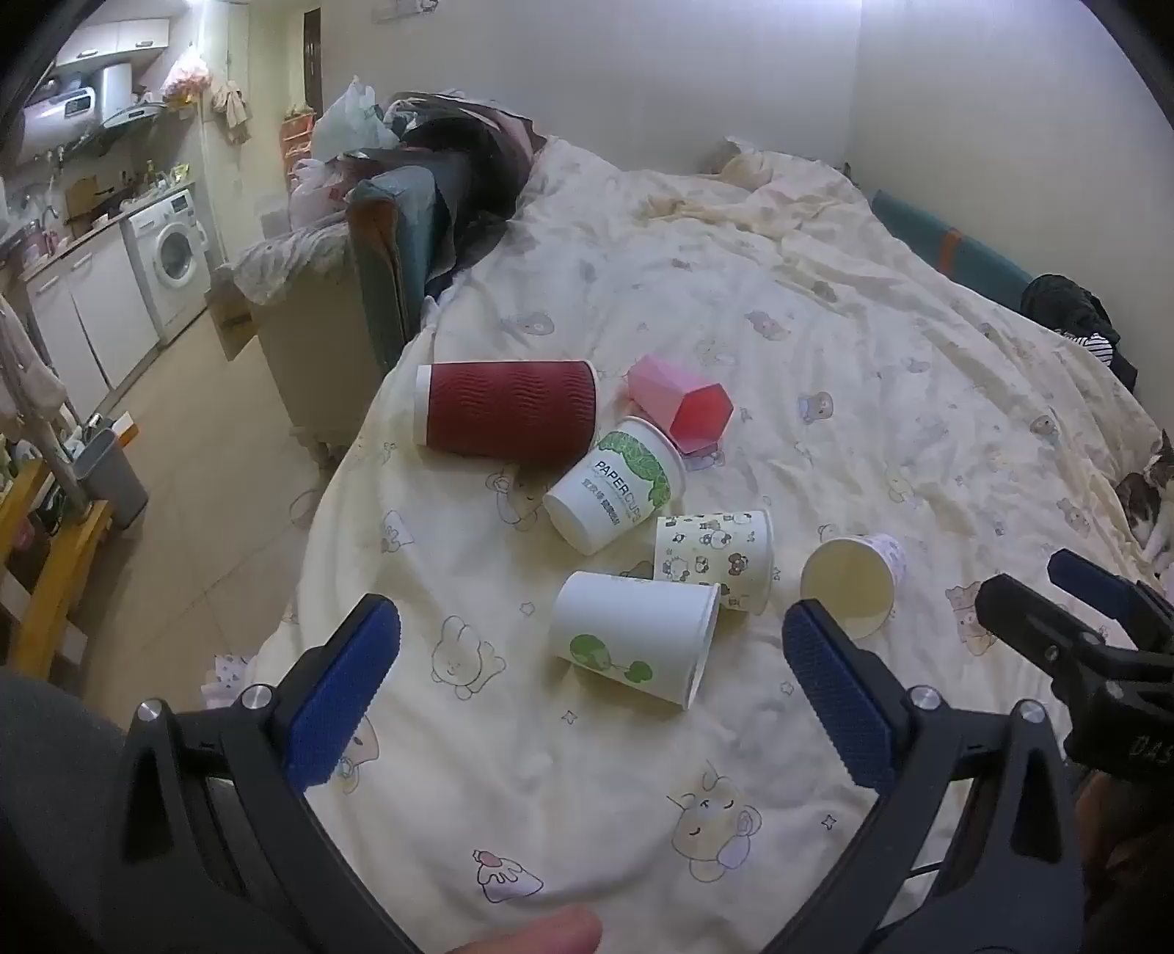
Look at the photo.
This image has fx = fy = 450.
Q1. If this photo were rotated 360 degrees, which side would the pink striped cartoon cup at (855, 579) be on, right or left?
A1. right

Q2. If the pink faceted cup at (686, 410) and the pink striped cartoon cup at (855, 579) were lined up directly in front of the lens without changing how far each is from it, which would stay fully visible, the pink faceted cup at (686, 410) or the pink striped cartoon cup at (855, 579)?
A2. the pink striped cartoon cup

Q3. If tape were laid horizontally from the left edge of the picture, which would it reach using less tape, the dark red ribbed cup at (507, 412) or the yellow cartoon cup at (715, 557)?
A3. the dark red ribbed cup

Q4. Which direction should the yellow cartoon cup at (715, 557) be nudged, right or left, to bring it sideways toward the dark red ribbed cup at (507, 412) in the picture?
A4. left

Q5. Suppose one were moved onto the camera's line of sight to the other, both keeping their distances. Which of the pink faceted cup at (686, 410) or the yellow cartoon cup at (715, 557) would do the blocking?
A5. the yellow cartoon cup

